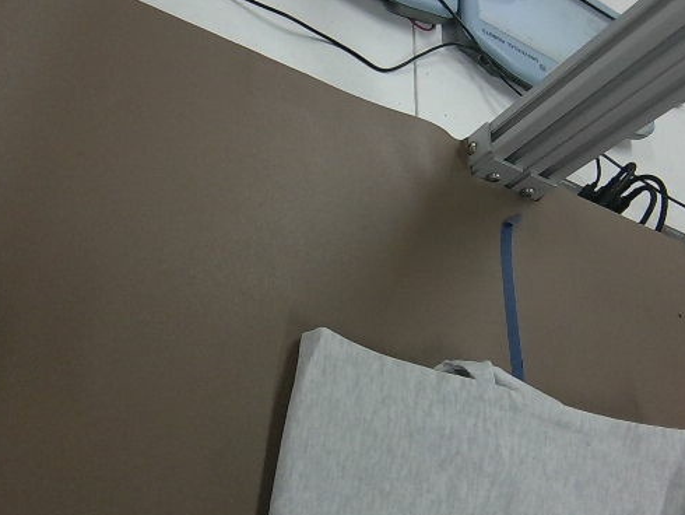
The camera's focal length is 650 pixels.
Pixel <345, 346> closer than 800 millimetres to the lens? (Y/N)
Y
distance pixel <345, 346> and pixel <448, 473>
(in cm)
8.7 centimetres
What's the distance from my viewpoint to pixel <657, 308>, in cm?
52.2 centimetres
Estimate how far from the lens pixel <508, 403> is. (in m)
0.367 metres
